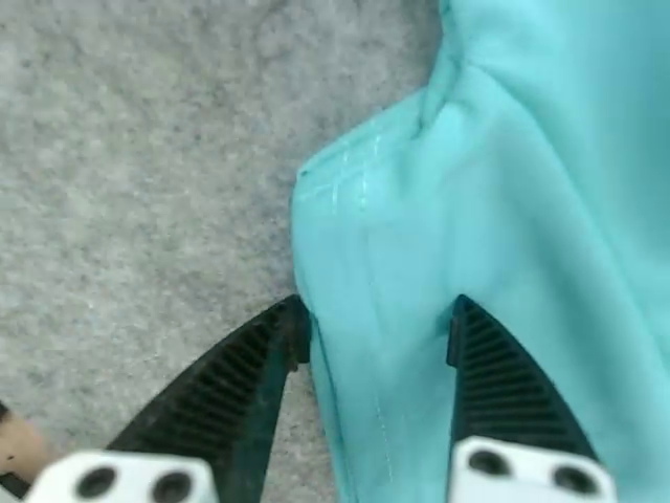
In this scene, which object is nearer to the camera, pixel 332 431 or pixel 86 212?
pixel 86 212

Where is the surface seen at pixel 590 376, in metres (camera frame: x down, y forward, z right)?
(0.034, 0.123, 0.067)

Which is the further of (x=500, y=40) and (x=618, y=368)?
(x=618, y=368)

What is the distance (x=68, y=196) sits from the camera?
105mm

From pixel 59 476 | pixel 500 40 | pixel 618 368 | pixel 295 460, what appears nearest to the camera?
pixel 59 476

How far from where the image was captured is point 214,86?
95 millimetres

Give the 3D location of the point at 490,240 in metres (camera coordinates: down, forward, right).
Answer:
(-0.001, 0.111, 0.037)

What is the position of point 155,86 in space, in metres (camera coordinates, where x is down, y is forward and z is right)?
(-0.031, 0.095, -0.034)

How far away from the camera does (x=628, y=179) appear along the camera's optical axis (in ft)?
0.34

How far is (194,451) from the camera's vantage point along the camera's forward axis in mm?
81

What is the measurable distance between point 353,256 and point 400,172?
0.073ft

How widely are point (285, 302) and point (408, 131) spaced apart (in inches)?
1.93

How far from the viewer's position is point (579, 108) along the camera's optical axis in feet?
0.32

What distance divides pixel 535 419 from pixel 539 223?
0.04 meters

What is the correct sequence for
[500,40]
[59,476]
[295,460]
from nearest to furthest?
[59,476] → [500,40] → [295,460]

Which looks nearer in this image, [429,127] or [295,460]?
[429,127]

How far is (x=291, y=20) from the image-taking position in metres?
0.09

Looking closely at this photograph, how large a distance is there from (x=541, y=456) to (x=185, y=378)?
0.07 meters

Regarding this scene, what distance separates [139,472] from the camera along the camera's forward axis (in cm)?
7.2

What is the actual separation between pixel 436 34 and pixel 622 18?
1.41 inches

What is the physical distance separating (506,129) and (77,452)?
14.5 cm

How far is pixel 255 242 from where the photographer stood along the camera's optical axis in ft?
0.36

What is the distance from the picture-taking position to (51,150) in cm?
10.0
